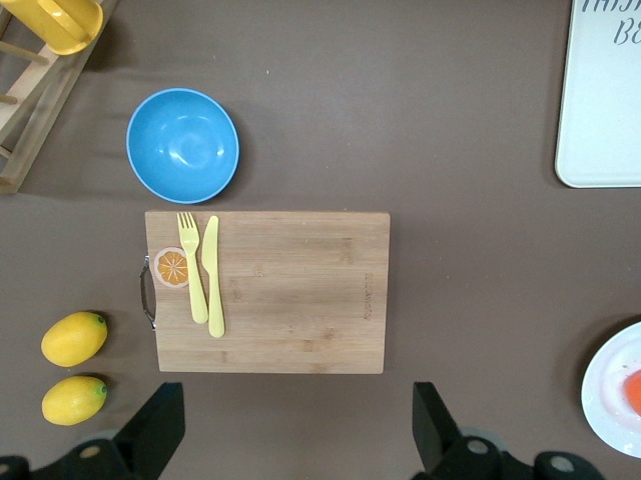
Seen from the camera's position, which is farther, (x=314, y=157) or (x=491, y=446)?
(x=314, y=157)

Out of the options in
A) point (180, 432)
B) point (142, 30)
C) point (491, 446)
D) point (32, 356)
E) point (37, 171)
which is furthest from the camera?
point (32, 356)

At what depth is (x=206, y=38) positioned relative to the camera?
486 millimetres

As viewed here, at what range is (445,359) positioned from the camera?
22.65 inches

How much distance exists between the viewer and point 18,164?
49.7cm

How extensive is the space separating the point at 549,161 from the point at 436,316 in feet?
0.858

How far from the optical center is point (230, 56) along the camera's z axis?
1.608ft

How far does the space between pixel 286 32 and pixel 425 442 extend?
0.493 meters

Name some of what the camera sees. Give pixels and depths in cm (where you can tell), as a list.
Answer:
- tray (604, 101): 50.0 cm
- orange (635, 390)
- mug (62, 20): 39.6 cm
- plate (613, 392): 57.2 cm

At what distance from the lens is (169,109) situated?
474mm

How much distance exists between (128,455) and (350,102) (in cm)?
47.0

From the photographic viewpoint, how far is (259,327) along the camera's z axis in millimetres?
551

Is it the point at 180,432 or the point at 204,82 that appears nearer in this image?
the point at 180,432

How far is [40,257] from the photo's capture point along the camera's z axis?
0.540 metres

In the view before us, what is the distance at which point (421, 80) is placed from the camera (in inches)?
19.56

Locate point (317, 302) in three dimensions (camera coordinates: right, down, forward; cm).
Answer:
(-0.8, 8.1, 54.3)

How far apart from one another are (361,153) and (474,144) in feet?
0.494

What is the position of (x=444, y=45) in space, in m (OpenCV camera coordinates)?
(0.153, -0.252, 0.488)
